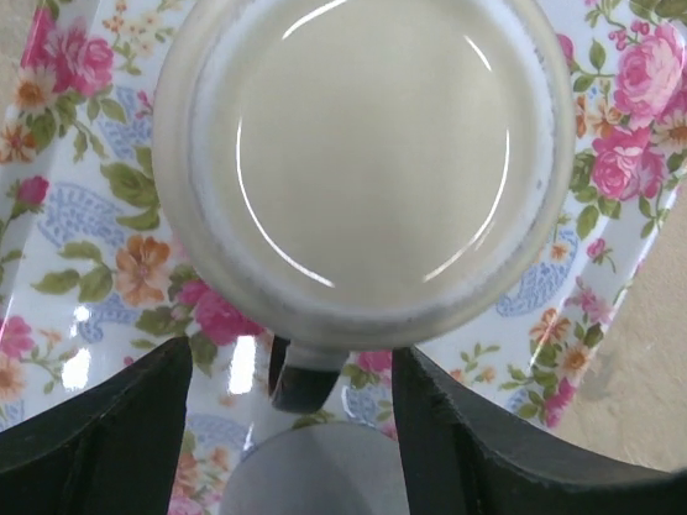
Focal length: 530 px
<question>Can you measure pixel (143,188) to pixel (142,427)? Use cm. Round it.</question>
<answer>about 9 cm</answer>
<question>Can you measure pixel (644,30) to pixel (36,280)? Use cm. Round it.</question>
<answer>about 23 cm</answer>
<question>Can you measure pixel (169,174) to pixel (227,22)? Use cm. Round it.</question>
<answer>about 3 cm</answer>
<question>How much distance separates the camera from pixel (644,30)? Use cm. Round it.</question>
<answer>about 19 cm</answer>
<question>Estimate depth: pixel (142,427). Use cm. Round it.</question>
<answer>about 11 cm</answer>
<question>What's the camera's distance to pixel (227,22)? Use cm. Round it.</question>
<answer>about 9 cm</answer>
